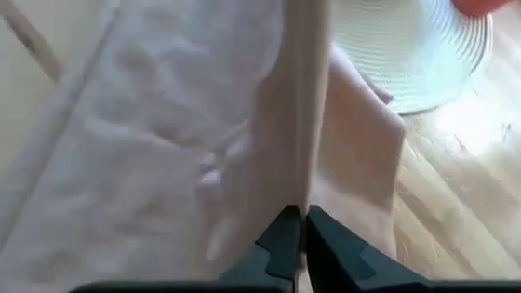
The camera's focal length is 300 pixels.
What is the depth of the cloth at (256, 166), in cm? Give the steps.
Real span ≈ 22.0 cm
Edges: (11, 166), (396, 166)
Span in pixels = 396 - 11 = 385 px
Distance from the camera = focal length * real span / span in pixels = 300 * 22.0 / 385 = 17.1 cm
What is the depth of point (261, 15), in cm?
22.2
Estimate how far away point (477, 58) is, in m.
0.294
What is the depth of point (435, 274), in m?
0.202
